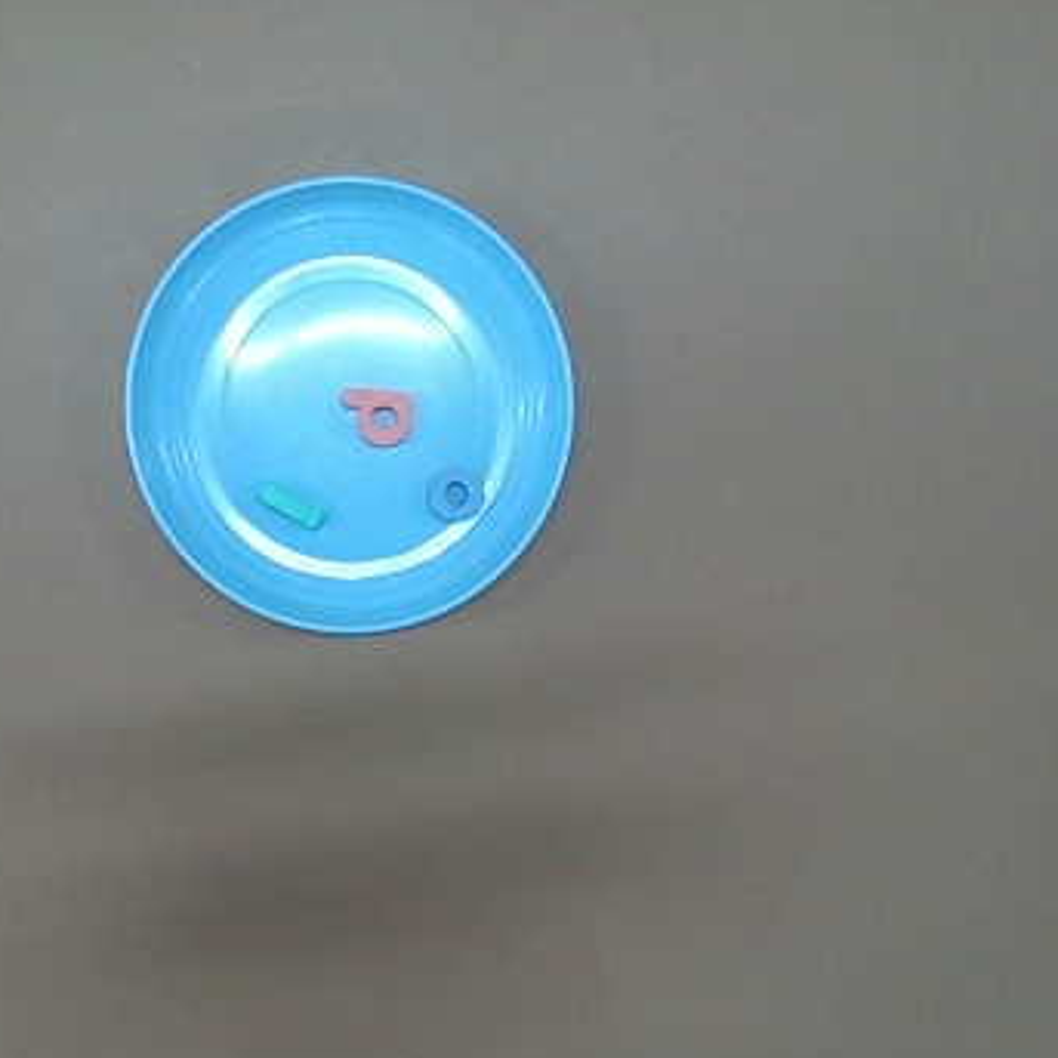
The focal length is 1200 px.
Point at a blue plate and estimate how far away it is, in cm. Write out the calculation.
Pixel: (353, 377)
Opposite edges: (350, 180), (350, 630)
Size in the image = 630 - 180 = 450 px
True size ≈ 19.7 cm
Distance from the camera = focal length × true size / size in the image = 1200 × 19.7 / 450 = 52.5 cm
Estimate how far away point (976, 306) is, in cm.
54.7
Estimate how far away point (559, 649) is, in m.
0.57
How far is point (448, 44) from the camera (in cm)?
52.0
